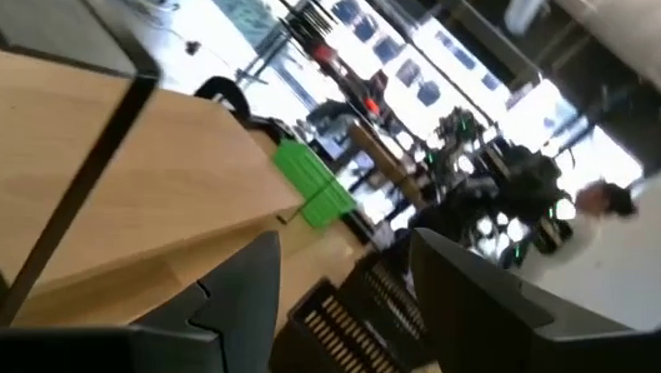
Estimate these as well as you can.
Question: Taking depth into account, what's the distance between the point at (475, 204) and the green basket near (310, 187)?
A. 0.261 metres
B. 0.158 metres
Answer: A

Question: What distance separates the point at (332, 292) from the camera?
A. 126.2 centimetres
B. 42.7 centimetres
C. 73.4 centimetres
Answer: B

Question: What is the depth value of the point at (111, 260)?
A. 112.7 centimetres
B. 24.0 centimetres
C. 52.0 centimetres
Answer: B

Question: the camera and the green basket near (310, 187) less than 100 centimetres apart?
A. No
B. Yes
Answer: B

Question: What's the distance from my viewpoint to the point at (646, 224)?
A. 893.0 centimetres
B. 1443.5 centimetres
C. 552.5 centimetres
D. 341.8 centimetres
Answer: D

